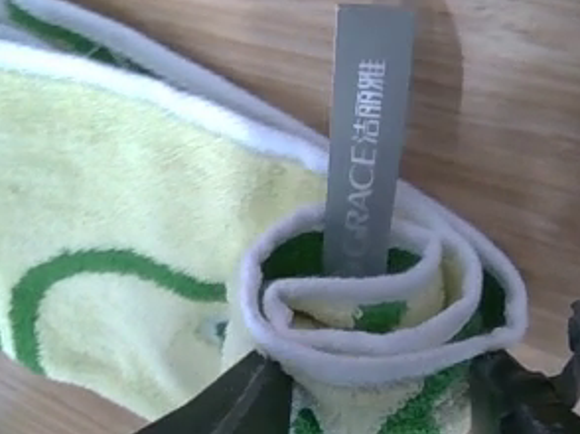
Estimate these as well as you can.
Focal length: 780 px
Any idea how wide the grey tag is?
1.2 centimetres.

What's the range from the camera to the towel @ [99, 206]?
18.1 centimetres.

How long is the grey tag in reality?
4.6 centimetres.

please estimate depth for the grey tag
11.7 centimetres.

